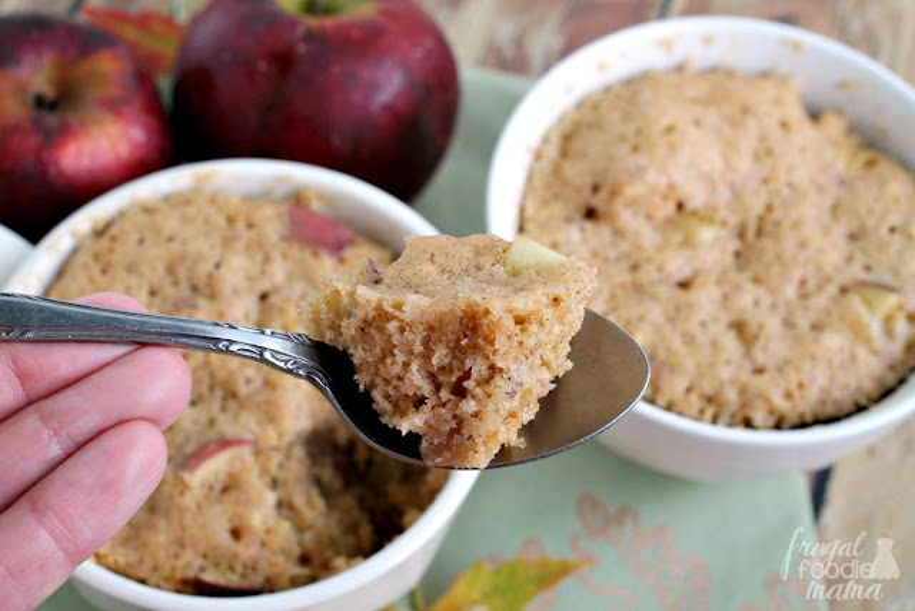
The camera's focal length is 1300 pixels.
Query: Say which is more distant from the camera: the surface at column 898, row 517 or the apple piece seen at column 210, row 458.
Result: the surface at column 898, row 517
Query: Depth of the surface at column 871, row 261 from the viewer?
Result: approximately 25.7 centimeters
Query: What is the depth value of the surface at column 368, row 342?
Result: approximately 19.4 centimeters
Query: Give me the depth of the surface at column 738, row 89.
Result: approximately 27.9 centimeters
